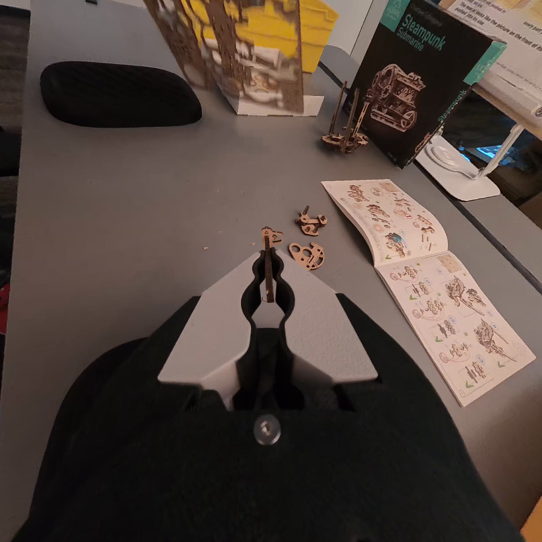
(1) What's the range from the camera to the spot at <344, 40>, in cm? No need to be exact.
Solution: 268 cm
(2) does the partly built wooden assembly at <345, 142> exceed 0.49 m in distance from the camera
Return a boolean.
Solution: false
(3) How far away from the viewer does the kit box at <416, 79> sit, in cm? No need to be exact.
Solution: 35 cm
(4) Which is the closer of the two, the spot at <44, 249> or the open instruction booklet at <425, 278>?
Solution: the spot at <44, 249>
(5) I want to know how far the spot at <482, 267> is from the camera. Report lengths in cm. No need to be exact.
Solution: 33 cm
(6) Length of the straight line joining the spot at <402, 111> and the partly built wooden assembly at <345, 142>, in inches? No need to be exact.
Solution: 5 in
